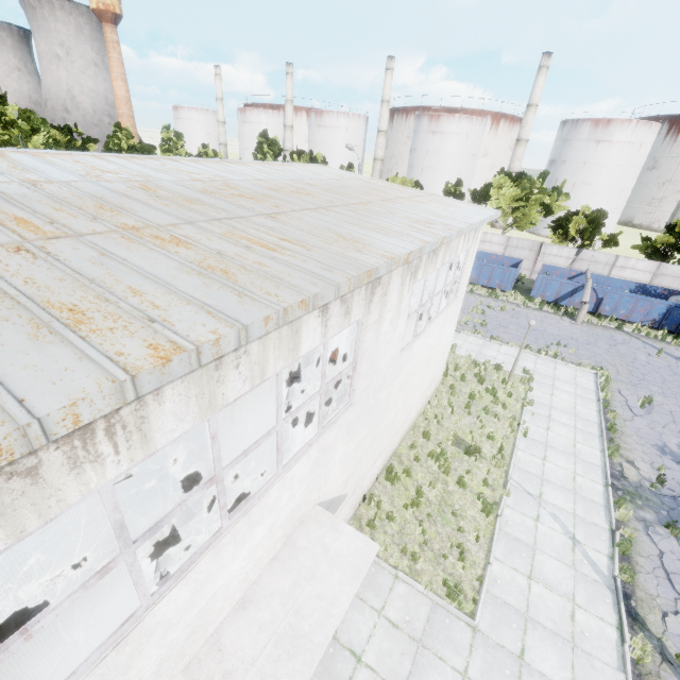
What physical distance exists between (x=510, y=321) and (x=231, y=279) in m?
24.9

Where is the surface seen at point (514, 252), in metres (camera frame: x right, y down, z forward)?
(17.80, -8.93, 34.62)

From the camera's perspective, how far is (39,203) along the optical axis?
186 inches

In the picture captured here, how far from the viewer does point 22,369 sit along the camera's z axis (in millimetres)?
2107

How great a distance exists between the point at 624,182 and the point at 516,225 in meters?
29.6

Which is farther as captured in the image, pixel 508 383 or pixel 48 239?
pixel 508 383

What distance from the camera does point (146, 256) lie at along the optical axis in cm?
384

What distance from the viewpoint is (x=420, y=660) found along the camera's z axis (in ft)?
24.3

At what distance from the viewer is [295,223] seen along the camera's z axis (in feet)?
20.3

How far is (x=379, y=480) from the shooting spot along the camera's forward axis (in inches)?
451

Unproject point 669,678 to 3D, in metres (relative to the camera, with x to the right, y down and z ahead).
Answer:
(7.28, 7.47, 7.51)

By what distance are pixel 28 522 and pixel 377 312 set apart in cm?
548

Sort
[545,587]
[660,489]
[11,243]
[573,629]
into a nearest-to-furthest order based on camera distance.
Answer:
[11,243], [573,629], [545,587], [660,489]

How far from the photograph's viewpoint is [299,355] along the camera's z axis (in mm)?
4676

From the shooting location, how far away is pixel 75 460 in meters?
2.50

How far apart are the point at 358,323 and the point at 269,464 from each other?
619cm

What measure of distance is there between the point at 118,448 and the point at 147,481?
31.3 feet

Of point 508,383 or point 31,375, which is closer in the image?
point 31,375

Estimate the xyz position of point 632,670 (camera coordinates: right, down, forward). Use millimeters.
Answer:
(6514, 7365, 7566)

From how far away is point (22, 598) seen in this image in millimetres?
7703

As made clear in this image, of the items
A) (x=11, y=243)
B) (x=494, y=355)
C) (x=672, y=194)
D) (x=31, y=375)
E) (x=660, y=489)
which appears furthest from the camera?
(x=672, y=194)

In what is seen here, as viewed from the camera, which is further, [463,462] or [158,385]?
[463,462]

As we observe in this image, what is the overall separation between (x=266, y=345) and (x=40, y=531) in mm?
9997
